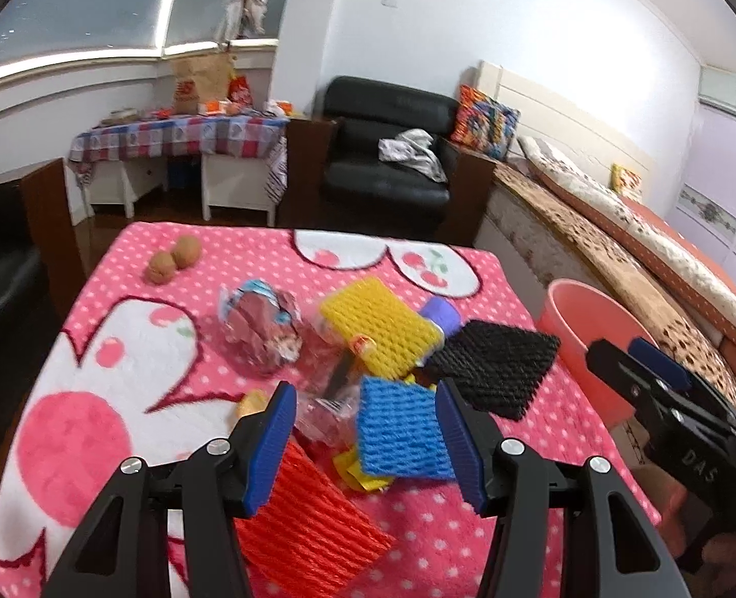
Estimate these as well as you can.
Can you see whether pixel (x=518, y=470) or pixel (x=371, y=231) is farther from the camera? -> Pixel (x=371, y=231) is deeper.
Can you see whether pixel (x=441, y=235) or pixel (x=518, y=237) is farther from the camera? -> Pixel (x=441, y=235) is deeper.
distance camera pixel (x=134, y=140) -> Somewhere near 1.07 metres.
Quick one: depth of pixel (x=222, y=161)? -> It's roughly 1.24 metres from the lens.
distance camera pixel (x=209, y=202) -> Around 1.38 metres.
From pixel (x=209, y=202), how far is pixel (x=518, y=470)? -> roughly 1.65 metres
